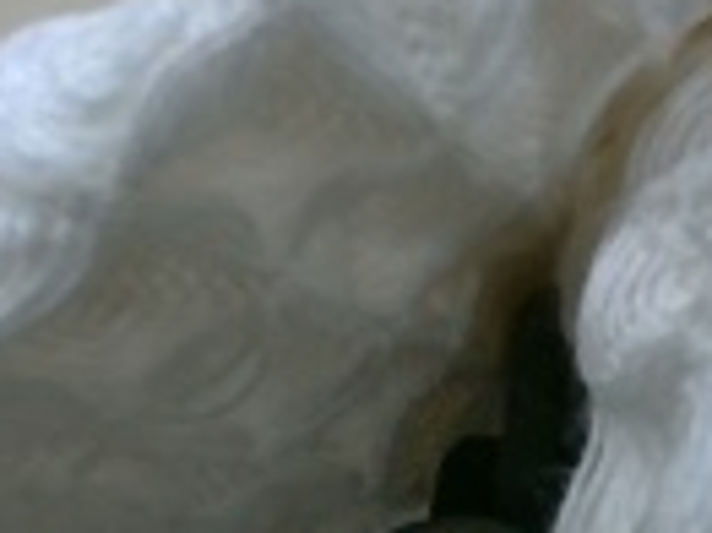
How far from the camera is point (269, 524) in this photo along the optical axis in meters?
0.101

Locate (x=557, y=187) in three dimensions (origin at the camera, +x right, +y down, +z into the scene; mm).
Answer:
(15, -6, 86)

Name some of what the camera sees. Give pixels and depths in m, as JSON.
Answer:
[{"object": "white knitted cloth", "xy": [644, 182], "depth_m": 0.079}]

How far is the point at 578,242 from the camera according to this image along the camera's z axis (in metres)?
0.086

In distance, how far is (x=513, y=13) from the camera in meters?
0.078

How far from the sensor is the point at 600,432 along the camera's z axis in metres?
0.075

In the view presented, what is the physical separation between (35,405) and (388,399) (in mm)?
26

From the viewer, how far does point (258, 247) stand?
3.31 inches

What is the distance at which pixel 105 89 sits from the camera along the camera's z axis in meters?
0.077

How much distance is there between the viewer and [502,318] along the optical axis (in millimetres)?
95

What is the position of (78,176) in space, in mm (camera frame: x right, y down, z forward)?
(-16, -5, 77)

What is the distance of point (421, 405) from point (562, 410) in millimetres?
15

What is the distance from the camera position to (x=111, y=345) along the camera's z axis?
0.084 m

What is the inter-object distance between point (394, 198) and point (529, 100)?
12mm

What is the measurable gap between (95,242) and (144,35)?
0.013 metres
